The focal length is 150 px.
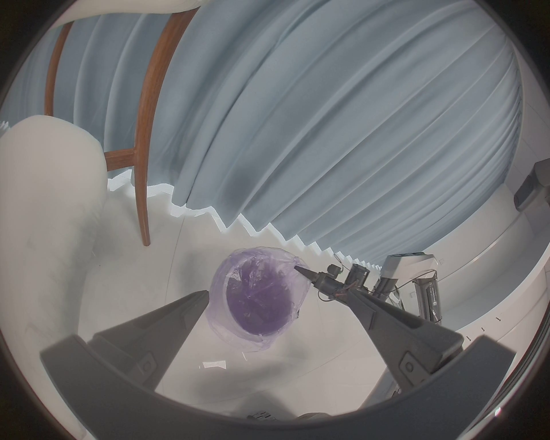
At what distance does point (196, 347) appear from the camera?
351 millimetres

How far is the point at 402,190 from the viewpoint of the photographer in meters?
0.702

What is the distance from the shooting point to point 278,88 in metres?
0.328

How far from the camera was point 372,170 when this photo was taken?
556 millimetres

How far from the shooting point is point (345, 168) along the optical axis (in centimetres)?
60.6

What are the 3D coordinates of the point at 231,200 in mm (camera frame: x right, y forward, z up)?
(-187, 615, 85)

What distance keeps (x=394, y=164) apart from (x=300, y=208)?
0.538 metres

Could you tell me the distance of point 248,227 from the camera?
806 mm

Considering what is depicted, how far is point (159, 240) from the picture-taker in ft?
1.540

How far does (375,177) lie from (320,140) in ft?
1.282

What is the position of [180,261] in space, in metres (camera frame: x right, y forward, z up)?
(-0.354, 0.488, -0.153)

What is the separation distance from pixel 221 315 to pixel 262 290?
16.5 cm

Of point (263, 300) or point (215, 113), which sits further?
point (263, 300)

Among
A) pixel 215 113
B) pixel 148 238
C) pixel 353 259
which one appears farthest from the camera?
pixel 353 259

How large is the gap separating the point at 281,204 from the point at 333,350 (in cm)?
89.2

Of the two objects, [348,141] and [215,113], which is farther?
[348,141]

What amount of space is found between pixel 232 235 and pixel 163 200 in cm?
36.2

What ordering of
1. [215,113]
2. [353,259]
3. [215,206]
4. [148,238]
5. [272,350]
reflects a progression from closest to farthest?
[215,113], [148,238], [272,350], [215,206], [353,259]

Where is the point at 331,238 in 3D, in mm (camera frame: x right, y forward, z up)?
(405, 1026, -127)

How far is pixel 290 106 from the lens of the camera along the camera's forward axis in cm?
38.5

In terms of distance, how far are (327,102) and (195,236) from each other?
671 mm

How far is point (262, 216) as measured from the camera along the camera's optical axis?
0.740 metres

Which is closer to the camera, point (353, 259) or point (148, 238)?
point (148, 238)
